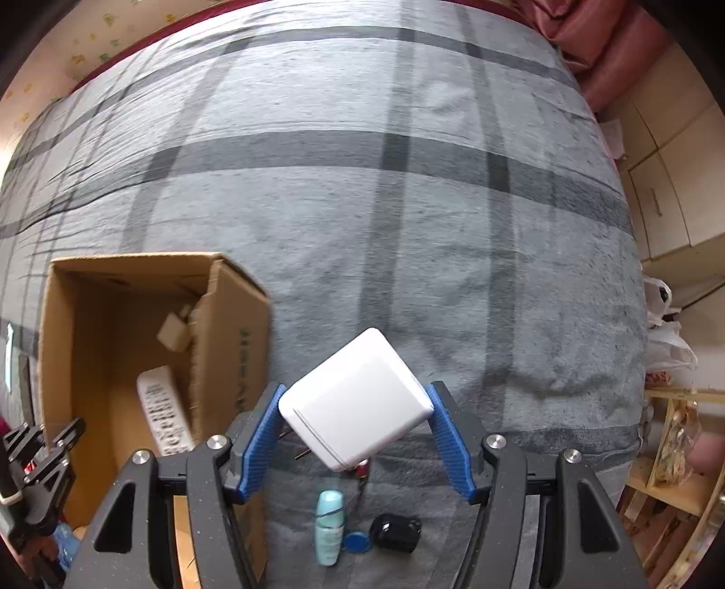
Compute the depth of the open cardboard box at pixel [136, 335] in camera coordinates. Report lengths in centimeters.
23.7 cm from the camera.
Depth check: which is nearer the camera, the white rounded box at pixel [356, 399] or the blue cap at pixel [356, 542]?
The white rounded box, it seems.
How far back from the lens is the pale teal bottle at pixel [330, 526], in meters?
Looks like 0.195 m.
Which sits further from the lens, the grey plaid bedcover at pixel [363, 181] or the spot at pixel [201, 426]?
The grey plaid bedcover at pixel [363, 181], I'd say.
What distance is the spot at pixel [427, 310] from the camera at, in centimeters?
23.5 cm or so.
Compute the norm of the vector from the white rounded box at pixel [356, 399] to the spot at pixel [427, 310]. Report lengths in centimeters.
Close to 15.4 cm.
